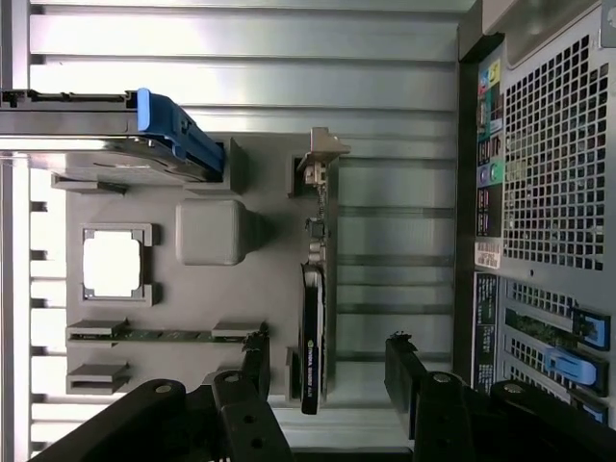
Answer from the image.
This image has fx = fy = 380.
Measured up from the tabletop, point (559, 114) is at 10.8 centimetres.
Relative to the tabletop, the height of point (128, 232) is 2.1 centimetres.
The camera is 30.9 centimetres above the tabletop.
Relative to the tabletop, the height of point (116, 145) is 15.1 centimetres.
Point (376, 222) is 0.0 centimetres above the tabletop.
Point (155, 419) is 22.3 centimetres above the tabletop.
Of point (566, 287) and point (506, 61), point (506, 61) is lower.
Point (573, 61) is 11.8 centimetres above the tabletop.
